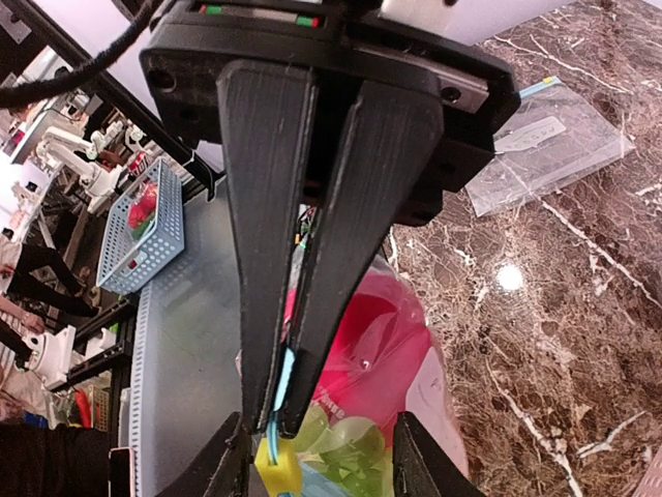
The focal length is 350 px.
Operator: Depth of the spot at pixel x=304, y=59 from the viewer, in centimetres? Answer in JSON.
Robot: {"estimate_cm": 6.6}
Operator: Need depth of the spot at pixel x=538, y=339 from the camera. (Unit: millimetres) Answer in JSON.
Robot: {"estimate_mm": 280}
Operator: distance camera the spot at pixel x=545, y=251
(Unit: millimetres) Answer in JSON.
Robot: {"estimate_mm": 315}
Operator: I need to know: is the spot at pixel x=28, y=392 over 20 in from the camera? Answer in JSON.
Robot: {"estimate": true}
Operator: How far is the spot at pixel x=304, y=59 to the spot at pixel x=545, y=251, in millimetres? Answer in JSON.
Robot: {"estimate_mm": 344}
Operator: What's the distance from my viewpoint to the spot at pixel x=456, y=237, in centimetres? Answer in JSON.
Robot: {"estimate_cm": 38.0}
